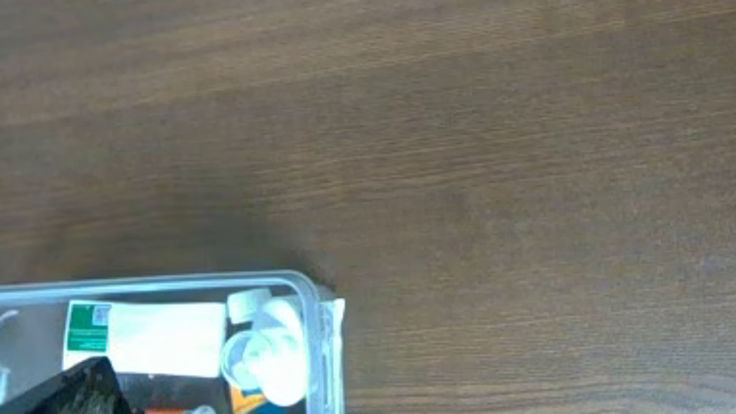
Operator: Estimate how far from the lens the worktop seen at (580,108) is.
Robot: 45.2 cm.
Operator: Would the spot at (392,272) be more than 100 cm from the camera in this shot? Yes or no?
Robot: No.
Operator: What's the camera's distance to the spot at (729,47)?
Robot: 43.3 cm.
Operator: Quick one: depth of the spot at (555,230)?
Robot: 44.6 cm.
